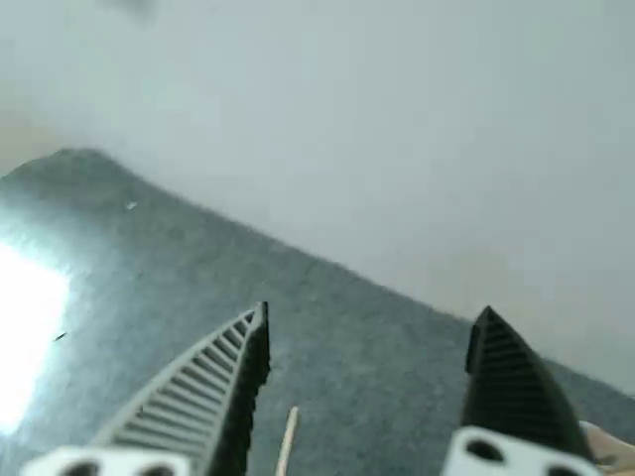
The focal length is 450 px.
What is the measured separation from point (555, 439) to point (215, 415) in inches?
2.33

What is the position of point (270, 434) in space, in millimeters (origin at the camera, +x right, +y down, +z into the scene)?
(-28, 144, 329)

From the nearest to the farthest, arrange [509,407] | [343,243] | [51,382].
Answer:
[509,407] → [51,382] → [343,243]

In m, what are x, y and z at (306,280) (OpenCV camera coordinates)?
(-0.003, 0.040, 0.406)

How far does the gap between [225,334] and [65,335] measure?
279 mm

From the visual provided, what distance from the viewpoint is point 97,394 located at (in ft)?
1.03

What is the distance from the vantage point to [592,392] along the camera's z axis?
45.3 centimetres

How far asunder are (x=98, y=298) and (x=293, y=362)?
15.9 centimetres

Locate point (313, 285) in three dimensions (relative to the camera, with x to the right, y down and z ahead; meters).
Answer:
(0.004, 0.044, 0.405)

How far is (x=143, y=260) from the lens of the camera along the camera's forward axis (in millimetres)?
374

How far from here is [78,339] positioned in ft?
1.09

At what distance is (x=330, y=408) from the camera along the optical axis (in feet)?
1.15

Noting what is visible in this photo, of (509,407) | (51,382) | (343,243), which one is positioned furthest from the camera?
(343,243)

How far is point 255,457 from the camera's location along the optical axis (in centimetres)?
31.9

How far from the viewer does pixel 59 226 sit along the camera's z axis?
368 mm

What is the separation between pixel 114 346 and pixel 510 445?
320 mm

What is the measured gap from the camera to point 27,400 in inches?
11.91

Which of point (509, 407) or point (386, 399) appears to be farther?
point (386, 399)

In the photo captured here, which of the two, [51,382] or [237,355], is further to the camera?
[51,382]

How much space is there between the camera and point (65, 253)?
1.189 feet

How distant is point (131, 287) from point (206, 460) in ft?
1.02

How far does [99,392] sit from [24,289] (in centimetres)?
10.4

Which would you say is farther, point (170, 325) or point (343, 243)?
point (343, 243)
